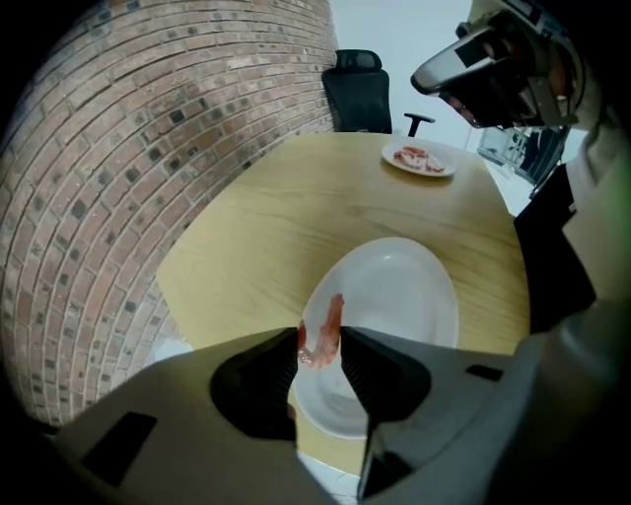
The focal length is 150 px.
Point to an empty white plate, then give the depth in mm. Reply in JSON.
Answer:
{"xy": [399, 295], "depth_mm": 125}

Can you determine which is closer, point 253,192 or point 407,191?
point 407,191

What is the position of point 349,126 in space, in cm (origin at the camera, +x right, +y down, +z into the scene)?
(17.5, -71.5, 67.8)

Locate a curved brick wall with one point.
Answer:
(149, 148)

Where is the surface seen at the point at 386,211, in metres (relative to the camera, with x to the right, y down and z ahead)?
(0.091, -0.055, 0.183)

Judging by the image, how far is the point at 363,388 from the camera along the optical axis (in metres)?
0.067

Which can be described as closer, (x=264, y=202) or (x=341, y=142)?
(x=264, y=202)

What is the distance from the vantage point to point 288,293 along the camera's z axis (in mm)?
152

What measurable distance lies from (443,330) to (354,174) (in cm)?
26.0

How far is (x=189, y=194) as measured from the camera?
389 millimetres

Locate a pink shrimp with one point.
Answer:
(323,335)

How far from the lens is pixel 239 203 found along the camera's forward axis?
0.900ft

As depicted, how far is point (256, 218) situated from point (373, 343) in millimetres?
236

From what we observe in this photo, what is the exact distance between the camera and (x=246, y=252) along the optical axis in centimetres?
19.7

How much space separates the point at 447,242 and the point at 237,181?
45.4 cm

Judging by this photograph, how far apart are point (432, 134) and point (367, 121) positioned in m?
0.586

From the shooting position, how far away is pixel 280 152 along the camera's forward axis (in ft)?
1.283

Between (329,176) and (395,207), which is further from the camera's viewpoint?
(329,176)

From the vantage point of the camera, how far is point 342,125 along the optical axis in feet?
2.334

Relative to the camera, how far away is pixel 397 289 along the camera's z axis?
128mm
